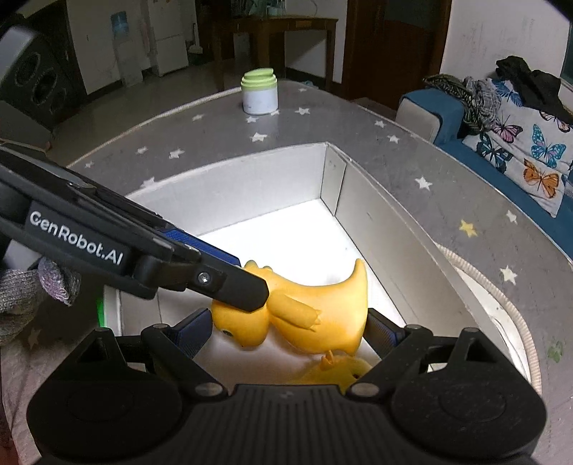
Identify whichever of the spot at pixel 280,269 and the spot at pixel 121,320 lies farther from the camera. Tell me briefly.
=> I'd go with the spot at pixel 280,269.
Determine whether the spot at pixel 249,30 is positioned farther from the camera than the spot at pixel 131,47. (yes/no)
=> No
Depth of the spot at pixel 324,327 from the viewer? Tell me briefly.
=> It's roughly 12.5 cm from the lens.
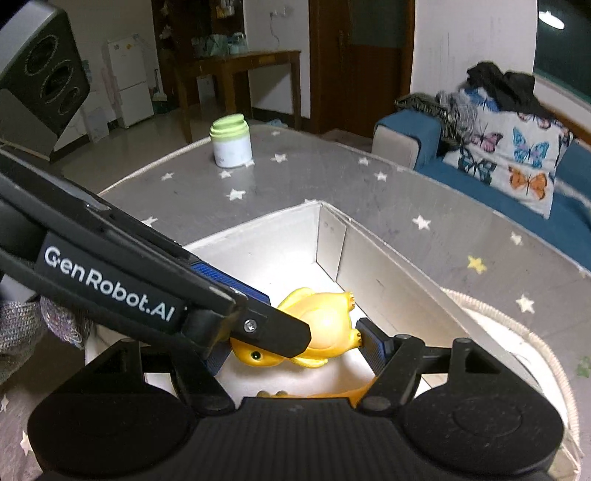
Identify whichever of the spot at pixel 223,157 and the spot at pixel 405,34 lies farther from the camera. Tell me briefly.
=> I'd go with the spot at pixel 405,34.
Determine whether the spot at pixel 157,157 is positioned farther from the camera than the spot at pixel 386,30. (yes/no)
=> Yes
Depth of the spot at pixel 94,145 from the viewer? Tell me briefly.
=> It's roughly 294.4 cm from the lens.
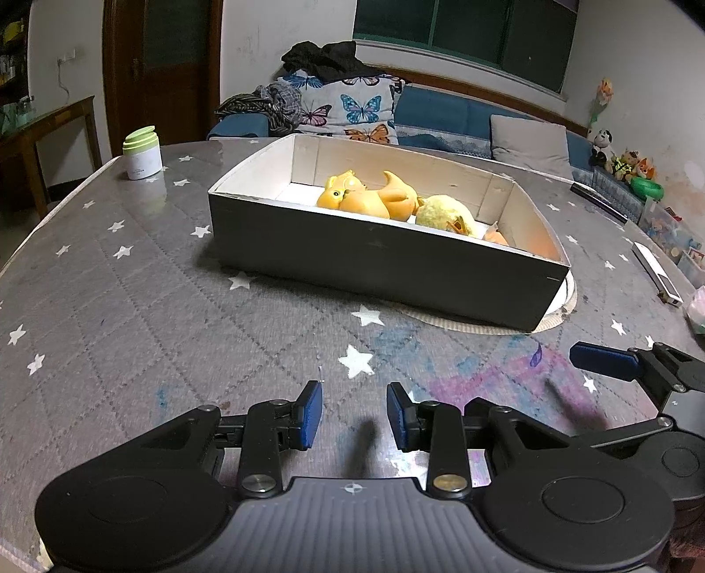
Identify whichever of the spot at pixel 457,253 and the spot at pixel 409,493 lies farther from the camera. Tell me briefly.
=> I'd go with the spot at pixel 457,253.
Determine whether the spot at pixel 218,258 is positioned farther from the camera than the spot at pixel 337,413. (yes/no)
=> Yes
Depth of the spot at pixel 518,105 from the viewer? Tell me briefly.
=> It's roughly 193.9 cm from the lens.
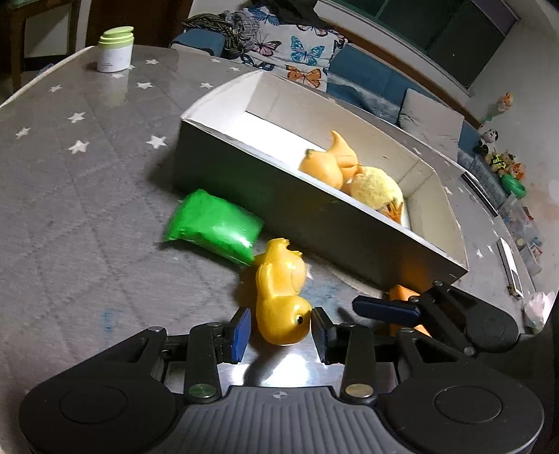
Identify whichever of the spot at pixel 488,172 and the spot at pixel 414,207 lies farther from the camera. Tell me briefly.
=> I'd go with the spot at pixel 488,172.
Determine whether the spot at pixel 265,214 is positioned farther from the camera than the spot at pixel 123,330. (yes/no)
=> Yes
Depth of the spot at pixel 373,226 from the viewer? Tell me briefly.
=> It's roughly 19.5 cm from the lens.
